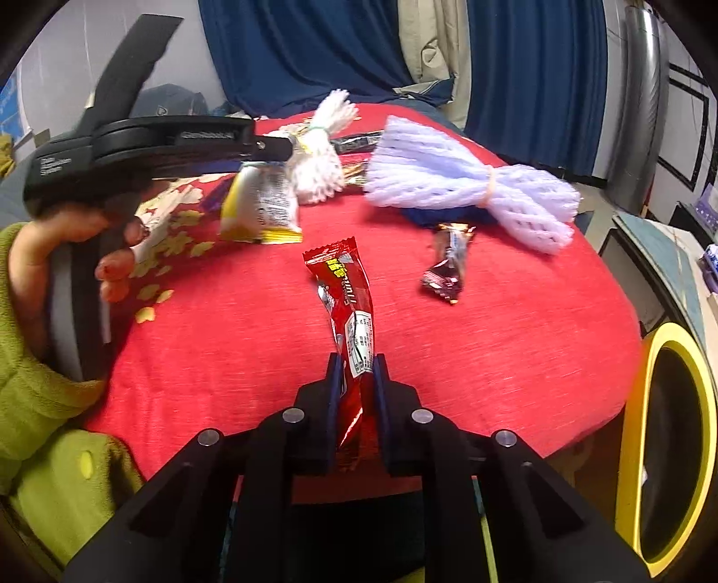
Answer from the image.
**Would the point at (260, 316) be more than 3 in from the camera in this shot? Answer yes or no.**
yes

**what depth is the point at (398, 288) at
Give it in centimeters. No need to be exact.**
about 15 cm

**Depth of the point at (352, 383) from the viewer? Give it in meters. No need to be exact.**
about 0.10 m

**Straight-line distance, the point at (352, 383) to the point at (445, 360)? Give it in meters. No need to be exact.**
about 0.05 m

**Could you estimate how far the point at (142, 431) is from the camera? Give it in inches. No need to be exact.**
about 4 in

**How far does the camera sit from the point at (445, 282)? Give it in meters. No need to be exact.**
about 0.14 m

